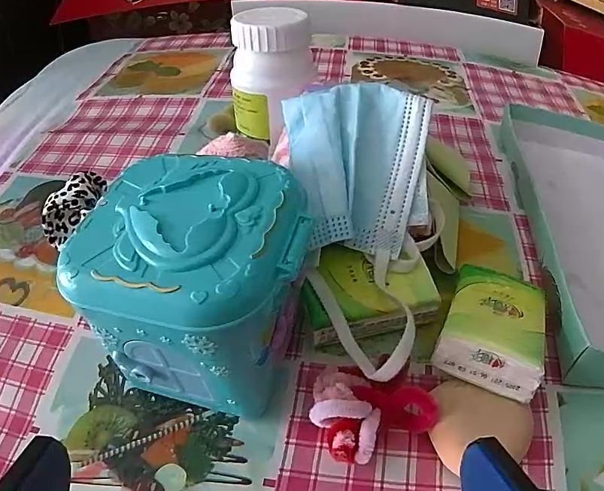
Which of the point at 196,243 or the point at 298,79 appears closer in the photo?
the point at 196,243

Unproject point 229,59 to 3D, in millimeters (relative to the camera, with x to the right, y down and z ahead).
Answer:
(-72, -197, 453)

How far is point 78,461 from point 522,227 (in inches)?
10.96

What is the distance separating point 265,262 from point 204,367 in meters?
0.044

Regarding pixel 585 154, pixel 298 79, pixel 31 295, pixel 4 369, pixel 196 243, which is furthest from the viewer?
pixel 585 154

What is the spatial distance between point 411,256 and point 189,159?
0.362 ft

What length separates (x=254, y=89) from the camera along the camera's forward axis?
28.1 cm

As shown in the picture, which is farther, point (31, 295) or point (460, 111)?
point (460, 111)

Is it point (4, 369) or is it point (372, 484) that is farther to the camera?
point (4, 369)

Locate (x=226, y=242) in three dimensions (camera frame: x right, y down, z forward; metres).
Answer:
(-0.023, -0.001, 0.141)

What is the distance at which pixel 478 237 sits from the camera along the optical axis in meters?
0.261

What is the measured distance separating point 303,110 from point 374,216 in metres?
0.064

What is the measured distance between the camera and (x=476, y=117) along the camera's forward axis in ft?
1.205

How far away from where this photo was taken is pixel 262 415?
187 mm

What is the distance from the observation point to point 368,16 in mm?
525

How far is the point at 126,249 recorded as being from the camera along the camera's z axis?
142mm

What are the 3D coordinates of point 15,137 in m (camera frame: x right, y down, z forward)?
(-0.261, -0.109, 0.362)

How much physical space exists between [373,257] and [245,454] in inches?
4.14

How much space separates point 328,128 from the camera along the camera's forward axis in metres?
0.219

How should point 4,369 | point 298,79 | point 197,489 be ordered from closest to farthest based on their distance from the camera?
point 197,489
point 4,369
point 298,79

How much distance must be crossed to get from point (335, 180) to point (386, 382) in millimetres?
92

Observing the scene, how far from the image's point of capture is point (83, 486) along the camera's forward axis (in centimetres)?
15.9

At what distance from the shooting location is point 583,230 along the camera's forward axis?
0.266 metres
